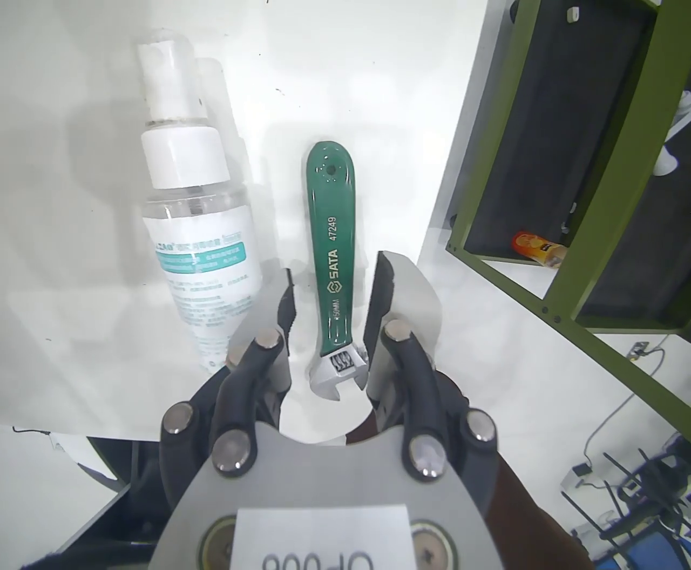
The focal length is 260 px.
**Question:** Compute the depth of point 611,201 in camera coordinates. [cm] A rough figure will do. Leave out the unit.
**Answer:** 32

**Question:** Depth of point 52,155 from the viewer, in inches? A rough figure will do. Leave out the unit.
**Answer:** 4

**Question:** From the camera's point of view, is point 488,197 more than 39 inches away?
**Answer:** no

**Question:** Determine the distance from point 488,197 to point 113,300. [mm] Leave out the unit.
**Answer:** 746

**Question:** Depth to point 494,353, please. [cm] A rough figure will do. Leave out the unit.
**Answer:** 107

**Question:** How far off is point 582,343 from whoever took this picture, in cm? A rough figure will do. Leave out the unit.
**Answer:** 35

